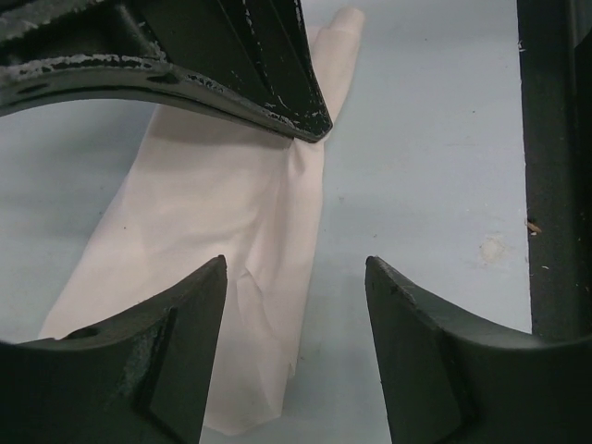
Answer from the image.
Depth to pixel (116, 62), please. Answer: 90 millimeters
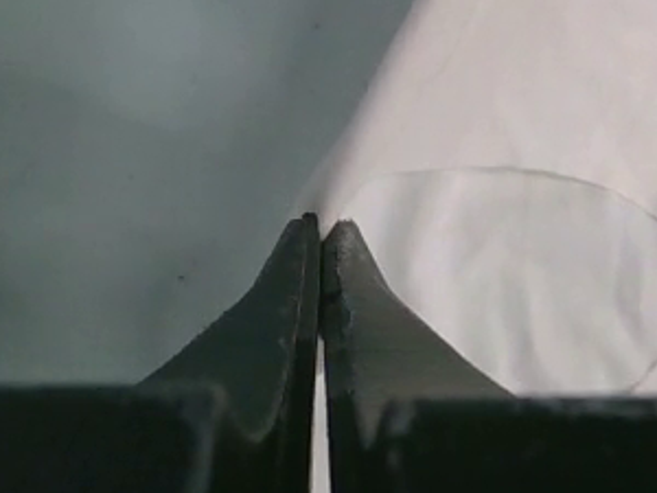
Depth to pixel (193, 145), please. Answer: 181 millimeters
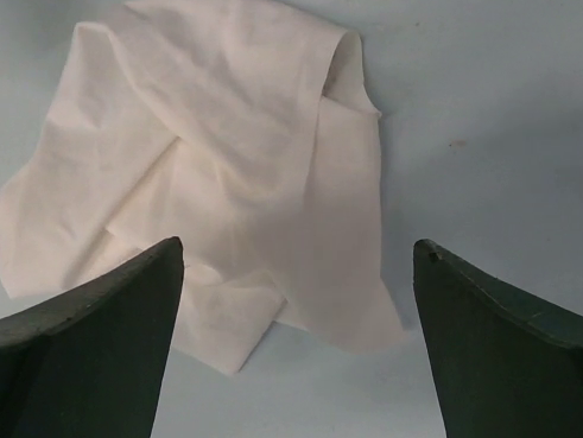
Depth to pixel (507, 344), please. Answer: 82 millimeters
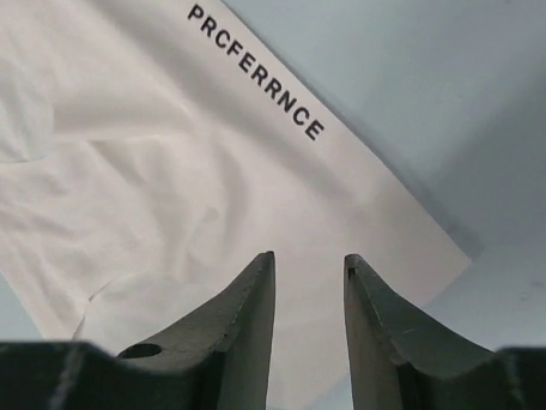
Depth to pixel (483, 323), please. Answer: 185 millimeters
